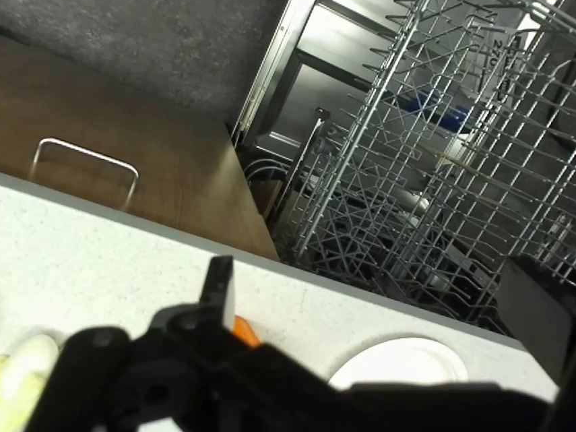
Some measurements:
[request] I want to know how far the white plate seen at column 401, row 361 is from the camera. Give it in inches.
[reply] 22
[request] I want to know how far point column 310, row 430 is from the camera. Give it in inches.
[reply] 3
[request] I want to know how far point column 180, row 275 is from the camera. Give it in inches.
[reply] 19
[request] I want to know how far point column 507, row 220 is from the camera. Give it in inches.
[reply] 36
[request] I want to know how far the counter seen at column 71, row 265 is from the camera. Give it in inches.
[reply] 18
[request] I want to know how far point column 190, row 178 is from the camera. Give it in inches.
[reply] 27
